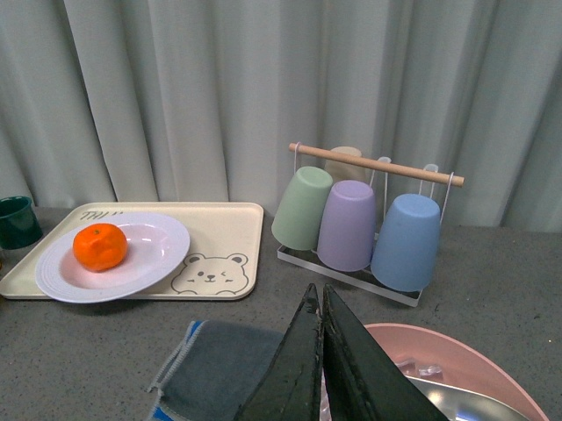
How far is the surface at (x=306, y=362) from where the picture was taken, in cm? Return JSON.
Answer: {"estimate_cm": 7.0}
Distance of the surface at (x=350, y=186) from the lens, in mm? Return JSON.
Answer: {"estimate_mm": 454}
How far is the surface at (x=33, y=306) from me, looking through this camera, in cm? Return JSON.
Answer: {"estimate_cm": 49.2}
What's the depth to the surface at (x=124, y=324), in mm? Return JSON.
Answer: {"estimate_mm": 463}
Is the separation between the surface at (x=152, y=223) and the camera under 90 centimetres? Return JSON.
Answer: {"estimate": true}
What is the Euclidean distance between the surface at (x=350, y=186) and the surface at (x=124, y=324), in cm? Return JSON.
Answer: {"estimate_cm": 35.1}
